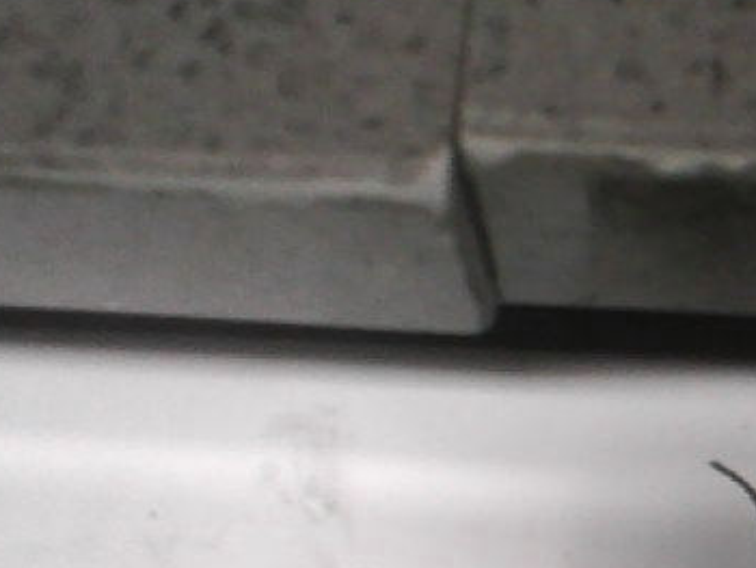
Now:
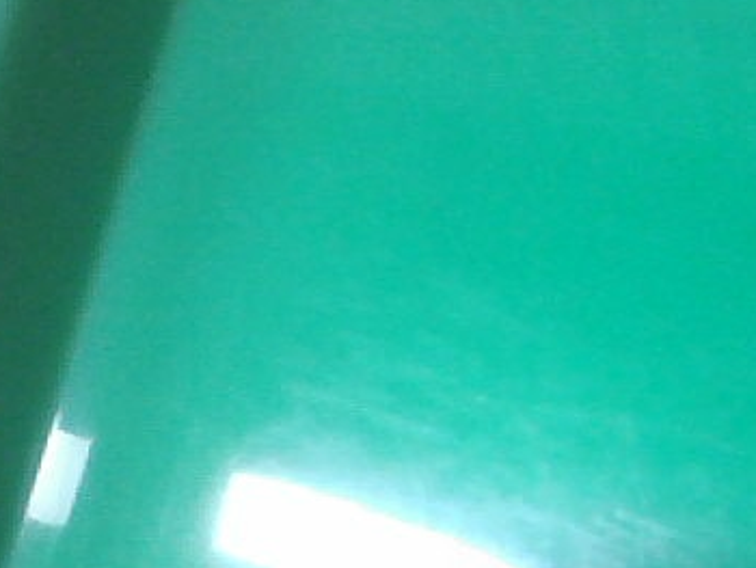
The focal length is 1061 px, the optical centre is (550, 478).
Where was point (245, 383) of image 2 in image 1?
out of view
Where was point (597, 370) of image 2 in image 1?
out of view
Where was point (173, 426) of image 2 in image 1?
out of view
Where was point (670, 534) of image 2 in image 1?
out of view
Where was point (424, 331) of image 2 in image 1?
out of view
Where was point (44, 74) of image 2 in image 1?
out of view
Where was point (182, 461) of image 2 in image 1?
out of view
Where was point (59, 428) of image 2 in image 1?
out of view
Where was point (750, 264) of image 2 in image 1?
out of view
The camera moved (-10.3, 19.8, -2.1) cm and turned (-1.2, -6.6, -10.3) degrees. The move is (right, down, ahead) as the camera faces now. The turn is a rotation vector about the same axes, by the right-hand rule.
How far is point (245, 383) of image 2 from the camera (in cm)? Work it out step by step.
Same point in image 1: out of view, so can't triangulate
Depth ~ 19.5 cm
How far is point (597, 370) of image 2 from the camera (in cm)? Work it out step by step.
Same point in image 1: out of view, so can't triangulate
Depth ~ 18.8 cm
